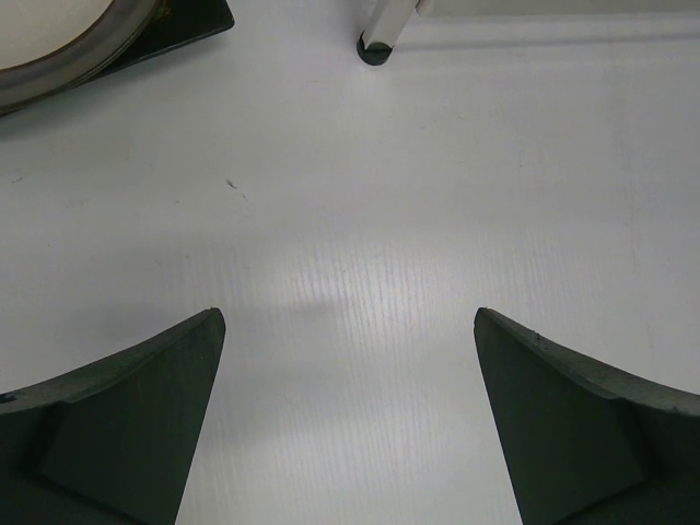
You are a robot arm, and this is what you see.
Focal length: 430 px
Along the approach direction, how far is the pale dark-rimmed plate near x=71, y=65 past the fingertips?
About 12.9 cm.
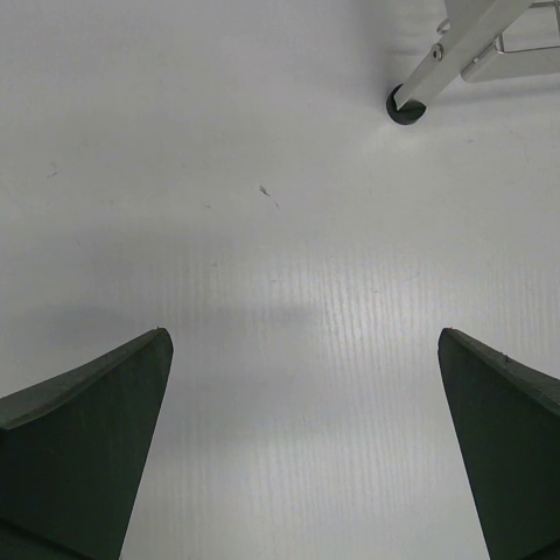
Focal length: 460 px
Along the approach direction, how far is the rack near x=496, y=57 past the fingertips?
About 13.6 cm.
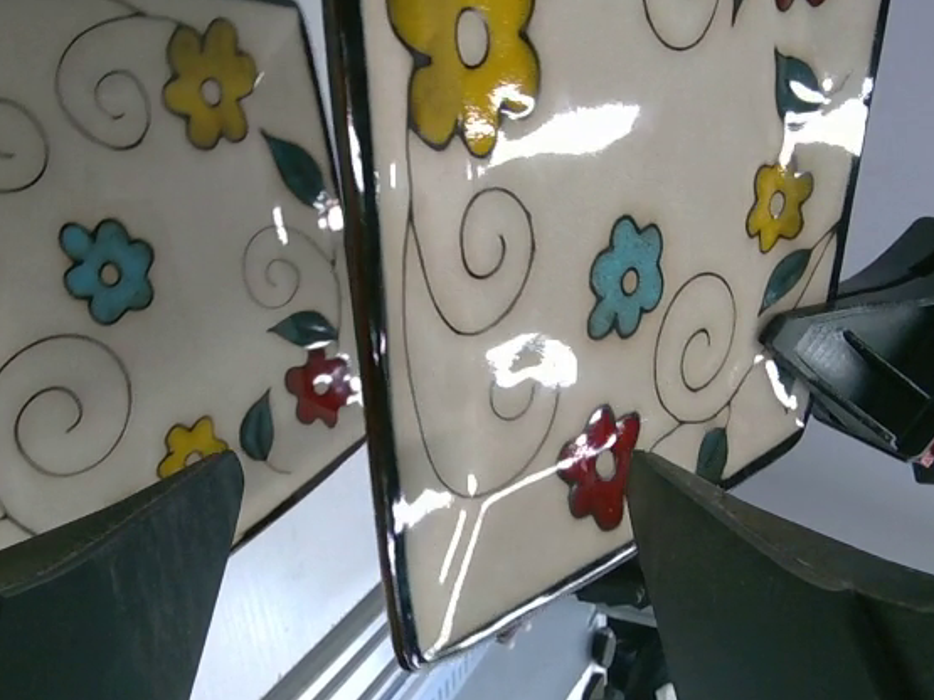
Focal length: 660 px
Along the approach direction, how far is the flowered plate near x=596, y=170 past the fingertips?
About 6.6 cm.
